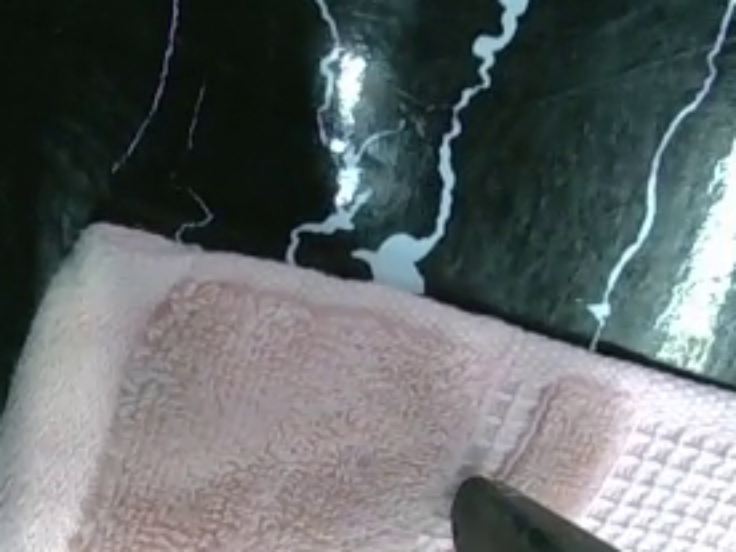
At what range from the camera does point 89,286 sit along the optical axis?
130 mm

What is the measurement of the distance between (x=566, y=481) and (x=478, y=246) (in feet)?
0.131

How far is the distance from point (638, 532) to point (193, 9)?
0.333 ft

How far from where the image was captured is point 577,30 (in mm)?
132

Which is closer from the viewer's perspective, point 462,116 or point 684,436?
point 462,116

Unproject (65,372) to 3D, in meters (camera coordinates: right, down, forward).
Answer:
(-0.041, 0.013, 0.135)

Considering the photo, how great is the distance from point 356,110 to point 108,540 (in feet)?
0.233

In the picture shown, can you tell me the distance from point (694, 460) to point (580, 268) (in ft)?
0.120

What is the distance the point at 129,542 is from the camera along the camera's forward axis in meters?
0.149

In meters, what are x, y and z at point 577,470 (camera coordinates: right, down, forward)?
(0.030, 0.029, 0.156)

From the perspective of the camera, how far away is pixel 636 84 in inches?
5.33

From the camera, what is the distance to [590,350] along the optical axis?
0.490 ft

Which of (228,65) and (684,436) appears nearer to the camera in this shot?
(228,65)

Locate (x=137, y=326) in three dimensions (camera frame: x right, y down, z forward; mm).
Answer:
(-30, 7, 134)

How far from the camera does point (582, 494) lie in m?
0.158

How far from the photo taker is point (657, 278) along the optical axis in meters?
0.147

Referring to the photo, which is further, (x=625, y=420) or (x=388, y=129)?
(x=625, y=420)

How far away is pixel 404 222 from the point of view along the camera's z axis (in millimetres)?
138

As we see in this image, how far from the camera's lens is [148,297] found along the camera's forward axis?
132mm
